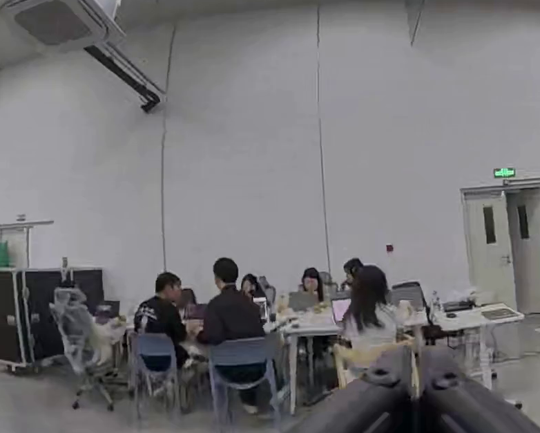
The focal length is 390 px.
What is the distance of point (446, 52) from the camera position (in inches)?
219.56

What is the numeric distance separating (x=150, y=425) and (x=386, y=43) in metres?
6.058

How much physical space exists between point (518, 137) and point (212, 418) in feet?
18.775

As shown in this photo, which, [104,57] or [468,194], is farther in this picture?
[468,194]

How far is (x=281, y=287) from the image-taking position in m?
5.763

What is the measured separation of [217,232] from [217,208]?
1.183 feet

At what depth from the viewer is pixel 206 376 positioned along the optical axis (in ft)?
12.048

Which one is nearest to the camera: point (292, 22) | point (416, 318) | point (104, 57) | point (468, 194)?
point (416, 318)

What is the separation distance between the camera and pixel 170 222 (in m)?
6.228

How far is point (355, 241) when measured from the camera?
5.602m

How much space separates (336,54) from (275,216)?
2.753m

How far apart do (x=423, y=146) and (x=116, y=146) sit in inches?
200.76

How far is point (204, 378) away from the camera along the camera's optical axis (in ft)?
12.291

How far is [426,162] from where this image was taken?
548.9 centimetres

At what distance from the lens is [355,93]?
5817 mm

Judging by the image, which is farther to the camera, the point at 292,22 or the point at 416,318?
the point at 292,22

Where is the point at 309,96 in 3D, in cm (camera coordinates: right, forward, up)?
(55.9, 596.0, 185.3)

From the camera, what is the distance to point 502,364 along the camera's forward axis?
343.3 centimetres

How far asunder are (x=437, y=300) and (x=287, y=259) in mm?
2813

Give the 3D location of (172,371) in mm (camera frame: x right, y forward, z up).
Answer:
(-892, 3194, -1273)

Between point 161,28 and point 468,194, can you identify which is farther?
point 161,28

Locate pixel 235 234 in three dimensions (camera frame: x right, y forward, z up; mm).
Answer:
(-530, 5984, -262)

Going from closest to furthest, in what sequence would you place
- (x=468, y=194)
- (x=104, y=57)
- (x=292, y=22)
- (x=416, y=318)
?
(x=416, y=318), (x=104, y=57), (x=468, y=194), (x=292, y=22)
